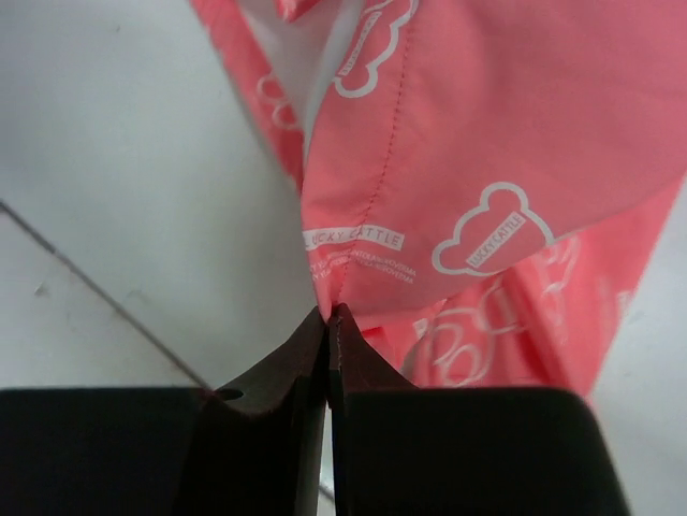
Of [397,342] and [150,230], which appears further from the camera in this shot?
[150,230]

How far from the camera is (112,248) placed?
22.9cm

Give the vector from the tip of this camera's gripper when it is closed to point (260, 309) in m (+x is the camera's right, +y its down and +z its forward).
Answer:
(-0.040, 0.007, 0.078)

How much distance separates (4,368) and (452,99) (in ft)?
0.84

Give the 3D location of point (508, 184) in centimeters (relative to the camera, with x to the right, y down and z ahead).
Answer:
(4.8, -2.2, 12.4)

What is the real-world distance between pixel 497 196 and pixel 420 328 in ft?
0.31

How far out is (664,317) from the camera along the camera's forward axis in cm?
22.9

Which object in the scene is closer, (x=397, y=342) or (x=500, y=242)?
(x=500, y=242)

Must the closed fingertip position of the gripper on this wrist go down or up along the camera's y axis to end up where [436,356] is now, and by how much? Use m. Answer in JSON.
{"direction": "down", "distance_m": 0.028}

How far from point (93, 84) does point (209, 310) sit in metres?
0.14

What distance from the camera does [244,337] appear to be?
0.23 meters

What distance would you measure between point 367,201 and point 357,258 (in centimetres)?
2.1

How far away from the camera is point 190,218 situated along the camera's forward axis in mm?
231

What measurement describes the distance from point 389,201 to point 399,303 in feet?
0.14

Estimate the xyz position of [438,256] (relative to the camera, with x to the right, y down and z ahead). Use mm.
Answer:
(30, -1, 138)

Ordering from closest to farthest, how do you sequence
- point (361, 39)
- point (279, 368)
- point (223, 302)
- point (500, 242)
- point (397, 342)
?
1. point (279, 368)
2. point (361, 39)
3. point (500, 242)
4. point (397, 342)
5. point (223, 302)

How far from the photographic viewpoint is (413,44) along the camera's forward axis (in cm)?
11.1

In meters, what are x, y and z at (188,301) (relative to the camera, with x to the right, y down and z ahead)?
(-0.084, 0.022, 0.227)

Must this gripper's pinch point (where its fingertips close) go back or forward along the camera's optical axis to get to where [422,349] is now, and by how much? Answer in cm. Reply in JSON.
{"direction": "forward", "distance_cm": 6.3}

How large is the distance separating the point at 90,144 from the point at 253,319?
133 mm

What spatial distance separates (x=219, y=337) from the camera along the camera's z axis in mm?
226

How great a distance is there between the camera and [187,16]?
23.8 centimetres

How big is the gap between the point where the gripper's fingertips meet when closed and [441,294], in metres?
0.04

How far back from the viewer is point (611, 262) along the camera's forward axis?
0.727ft

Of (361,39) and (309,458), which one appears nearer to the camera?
(309,458)

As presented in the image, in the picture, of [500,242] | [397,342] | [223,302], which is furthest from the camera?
[223,302]

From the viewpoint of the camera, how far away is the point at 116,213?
230 mm
